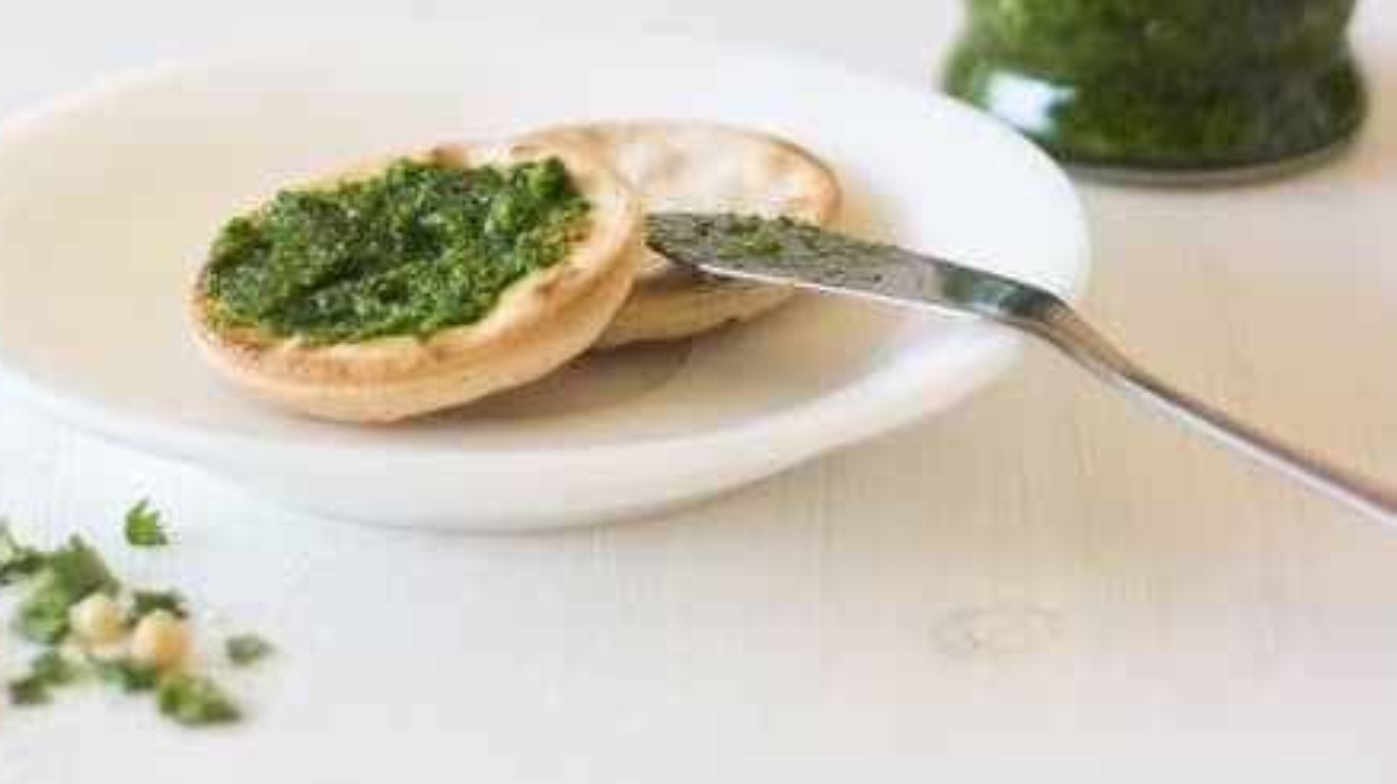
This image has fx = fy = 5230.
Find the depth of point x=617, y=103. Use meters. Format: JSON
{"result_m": 0.775}

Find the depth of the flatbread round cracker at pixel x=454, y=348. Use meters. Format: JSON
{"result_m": 0.672}

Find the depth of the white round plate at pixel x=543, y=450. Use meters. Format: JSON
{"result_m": 0.672}

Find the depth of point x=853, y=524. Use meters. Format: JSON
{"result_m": 0.692}

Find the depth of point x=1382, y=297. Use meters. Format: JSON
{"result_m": 0.760}

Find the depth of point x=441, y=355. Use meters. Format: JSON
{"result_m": 0.671}

